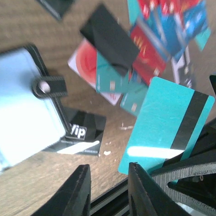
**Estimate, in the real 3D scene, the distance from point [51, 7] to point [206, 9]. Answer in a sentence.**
From point [51, 7] to point [206, 9] it is 0.332 m.

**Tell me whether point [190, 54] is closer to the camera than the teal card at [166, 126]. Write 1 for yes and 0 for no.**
0

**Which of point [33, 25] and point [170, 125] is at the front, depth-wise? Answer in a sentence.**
Checking point [33, 25] against point [170, 125], the one with less depth is point [170, 125].

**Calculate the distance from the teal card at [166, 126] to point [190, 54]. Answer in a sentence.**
The distance separating the teal card at [166, 126] and point [190, 54] is roughly 0.260 m.

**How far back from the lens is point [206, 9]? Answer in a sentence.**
Along the camera's viewing axis, point [206, 9] is 0.367 m out.

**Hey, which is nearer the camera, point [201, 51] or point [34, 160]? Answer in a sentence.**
Of point [201, 51] and point [34, 160], the lower depth value goes to point [34, 160].

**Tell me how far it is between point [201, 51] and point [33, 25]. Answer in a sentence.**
Taking depth into account, point [201, 51] and point [33, 25] are 0.331 m apart.

